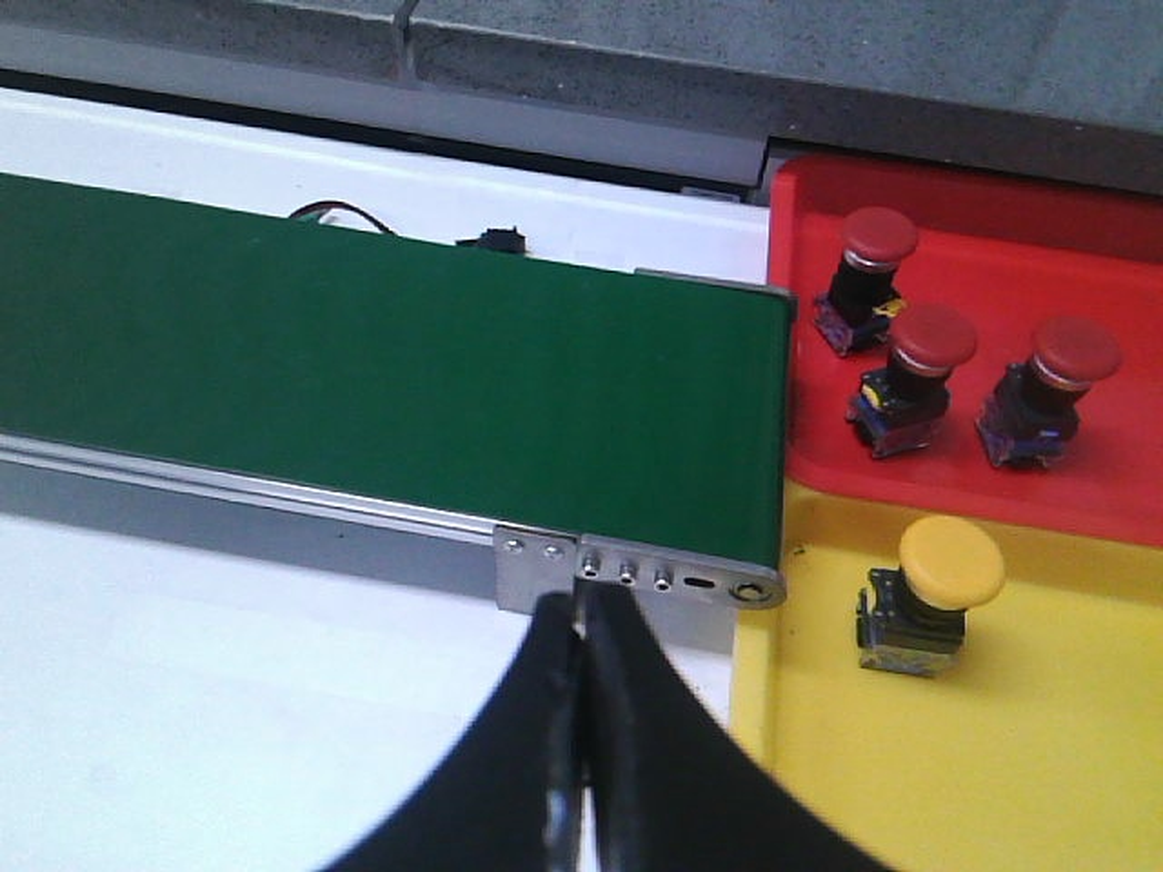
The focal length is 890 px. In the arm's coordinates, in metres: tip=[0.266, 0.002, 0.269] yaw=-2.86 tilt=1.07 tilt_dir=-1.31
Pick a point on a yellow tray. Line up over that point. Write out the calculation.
Yellow tray: at (1018, 745)
Where the gripper would land: below the image
Error right in the image ~ 0.180 m
Error up in the image ~ 0.084 m
Image right, in the arm's axes = (cos(yaw), sin(yaw)) = (cos(-2.86), sin(-2.86)) = (-0.961, -0.278)
Image up, in the arm's axes = (-sin(yaw), cos(yaw)) = (0.278, -0.961)
Move = error right * image right + error up * image up = 0.180 * (-0.961, -0.278) + 0.084 * (0.278, -0.961) = (-0.150, -0.131) m
Target = tip + move = (0.266, 0.002) + (-0.150, -0.131) = (0.116, -0.129) m
Length of the move = sqrt((-0.150)**2 + (-0.131)**2) = 0.199 m
Lined up already (within 0.02 m)? 0.199 >= 0.02, so no
